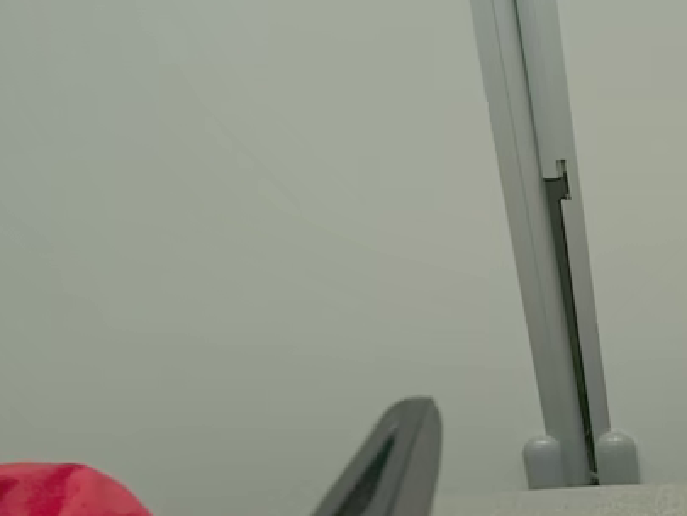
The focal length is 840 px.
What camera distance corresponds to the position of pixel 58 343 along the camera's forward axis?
0.924m

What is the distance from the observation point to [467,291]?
2.457ft

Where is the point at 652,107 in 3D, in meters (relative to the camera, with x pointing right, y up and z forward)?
(0.241, 0.123, 0.648)

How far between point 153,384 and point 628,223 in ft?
1.614

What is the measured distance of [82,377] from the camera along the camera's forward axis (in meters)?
0.924

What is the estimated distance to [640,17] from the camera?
636 mm

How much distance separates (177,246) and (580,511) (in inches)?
20.95

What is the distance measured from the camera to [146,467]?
3.032 ft

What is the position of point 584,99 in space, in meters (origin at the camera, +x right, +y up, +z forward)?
(0.190, 0.130, 0.668)

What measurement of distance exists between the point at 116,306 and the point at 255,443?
0.183 metres

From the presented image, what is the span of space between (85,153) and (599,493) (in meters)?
0.600

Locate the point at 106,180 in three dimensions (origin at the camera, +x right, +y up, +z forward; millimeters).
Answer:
(-204, 66, 855)

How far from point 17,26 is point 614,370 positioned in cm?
59.7

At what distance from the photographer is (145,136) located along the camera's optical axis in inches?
32.60

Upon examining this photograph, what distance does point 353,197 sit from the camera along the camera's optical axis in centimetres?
76.8

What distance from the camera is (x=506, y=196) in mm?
716

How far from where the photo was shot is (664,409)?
0.703 metres
